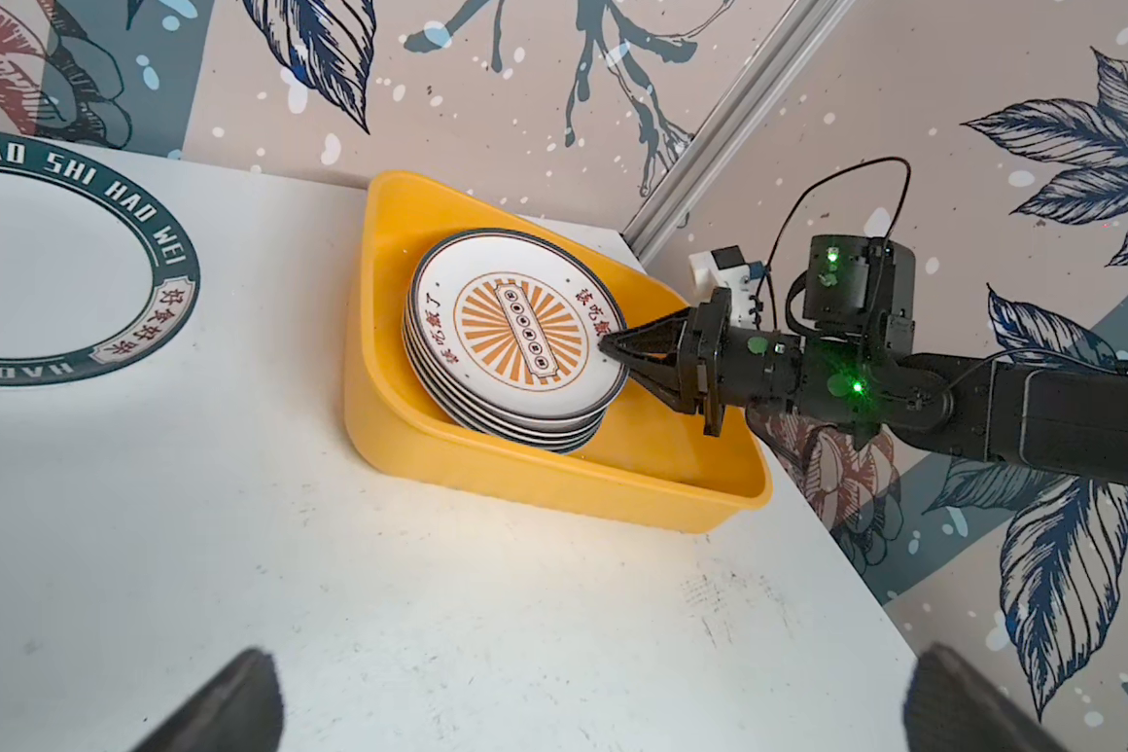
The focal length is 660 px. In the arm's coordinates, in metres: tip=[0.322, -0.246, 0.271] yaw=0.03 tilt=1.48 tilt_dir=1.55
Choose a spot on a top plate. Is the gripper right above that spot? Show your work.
Top plate: at (521, 334)
Spot straight below the gripper: below the picture
Gap right in the picture ≈ 0.070 m
Gap up in the picture ≈ 0.369 m
Picture right, in the arm's axes = (cos(yaw), sin(yaw)) = (cos(0.03), sin(0.03)) = (1.000, 0.030)
Picture up, in the arm's axes = (-sin(yaw), cos(yaw)) = (-0.030, 1.000)
Move = gap right × picture right + gap up × picture up = 0.070 × (1.000, 0.030) + 0.369 × (-0.030, 1.000) = (0.059, 0.371) m
Target = tip + move = (0.322, -0.246) + (0.059, 0.371) = (0.381, 0.125) m
Distance to move = √(0.059² + 0.371²) = 0.376 m
Lined up (within 0.02 m)? 0.376 ≥ 0.02, so no
